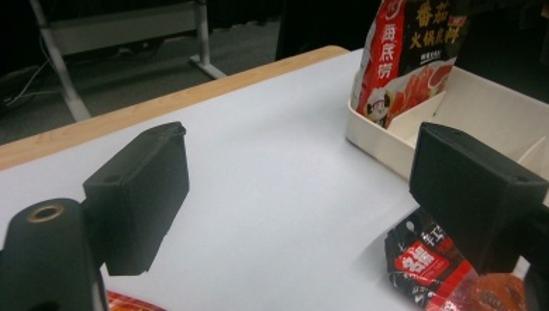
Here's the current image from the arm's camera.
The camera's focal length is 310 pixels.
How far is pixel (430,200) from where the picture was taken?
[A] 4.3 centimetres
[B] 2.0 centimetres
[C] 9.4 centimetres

[C] 9.4 centimetres

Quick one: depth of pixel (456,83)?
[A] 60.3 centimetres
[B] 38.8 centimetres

[B] 38.8 centimetres

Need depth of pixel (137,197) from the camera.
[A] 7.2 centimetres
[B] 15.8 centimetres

[A] 7.2 centimetres

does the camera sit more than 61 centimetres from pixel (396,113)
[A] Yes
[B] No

[B] No

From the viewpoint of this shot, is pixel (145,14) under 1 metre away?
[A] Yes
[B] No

[B] No

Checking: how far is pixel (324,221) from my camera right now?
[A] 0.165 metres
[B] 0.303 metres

[B] 0.303 metres

